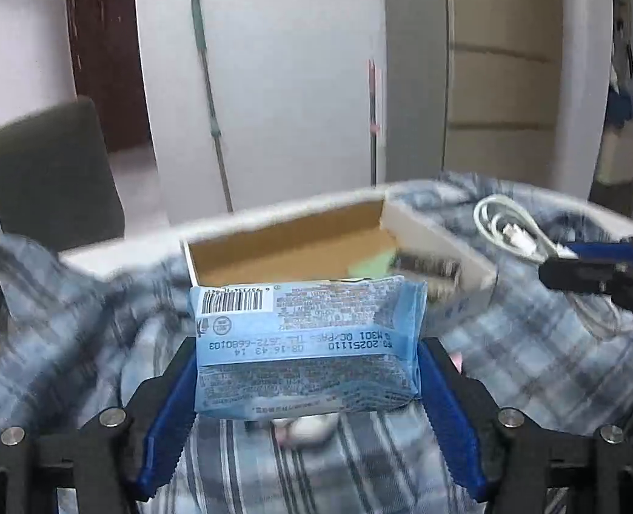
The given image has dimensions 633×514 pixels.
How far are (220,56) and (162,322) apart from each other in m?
1.220

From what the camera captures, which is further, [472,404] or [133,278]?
[133,278]

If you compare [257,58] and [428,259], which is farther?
[257,58]

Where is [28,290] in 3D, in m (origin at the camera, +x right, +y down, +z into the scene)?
(-0.227, 0.028, 0.230)

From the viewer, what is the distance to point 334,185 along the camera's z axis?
1.594 meters

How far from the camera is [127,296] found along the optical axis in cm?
29.3

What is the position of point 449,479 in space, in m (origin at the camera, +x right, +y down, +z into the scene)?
(0.079, 0.133, 0.183)

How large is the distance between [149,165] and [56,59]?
1518 mm

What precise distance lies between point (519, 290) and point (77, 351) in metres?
0.400

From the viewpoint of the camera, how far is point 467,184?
567 mm

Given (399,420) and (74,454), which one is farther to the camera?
(399,420)

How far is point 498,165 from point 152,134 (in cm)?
126.5

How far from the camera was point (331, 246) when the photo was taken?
423 mm

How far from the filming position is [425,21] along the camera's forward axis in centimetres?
99.4

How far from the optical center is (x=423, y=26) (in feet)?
3.326

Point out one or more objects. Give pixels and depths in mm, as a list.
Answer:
- pale-blue foil snack packet [305,339]: 109 mm

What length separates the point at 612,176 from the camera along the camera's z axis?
1455mm

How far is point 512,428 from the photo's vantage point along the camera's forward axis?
0.068m
